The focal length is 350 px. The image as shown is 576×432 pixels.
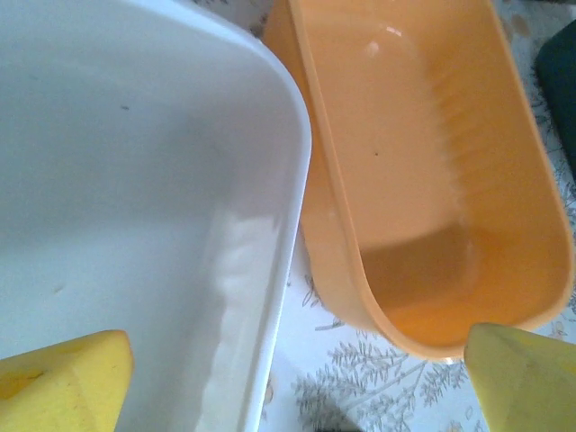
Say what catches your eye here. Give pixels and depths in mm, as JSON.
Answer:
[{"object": "white tray", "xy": [134, 181], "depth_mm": 179}]

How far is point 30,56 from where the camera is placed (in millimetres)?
168

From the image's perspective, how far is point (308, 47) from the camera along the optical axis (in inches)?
7.00

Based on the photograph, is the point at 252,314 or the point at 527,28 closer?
the point at 252,314

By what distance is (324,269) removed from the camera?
0.182m

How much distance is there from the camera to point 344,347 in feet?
0.682

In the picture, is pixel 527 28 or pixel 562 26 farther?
pixel 562 26

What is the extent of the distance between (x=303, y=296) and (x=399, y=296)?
6.7cm

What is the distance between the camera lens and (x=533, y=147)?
0.228 m

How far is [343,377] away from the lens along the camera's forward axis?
20.3 centimetres

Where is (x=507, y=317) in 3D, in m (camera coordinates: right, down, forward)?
(0.120, 0.056, 0.193)

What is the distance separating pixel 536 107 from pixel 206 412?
0.396 meters

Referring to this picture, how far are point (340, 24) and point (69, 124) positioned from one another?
0.645ft

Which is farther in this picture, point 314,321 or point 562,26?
point 562,26

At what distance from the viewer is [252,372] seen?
150mm

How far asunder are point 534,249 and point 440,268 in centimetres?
5.8

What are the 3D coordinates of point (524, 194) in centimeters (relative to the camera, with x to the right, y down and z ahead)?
(15.6, -1.5, 23.2)

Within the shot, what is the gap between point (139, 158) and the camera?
18.3 centimetres
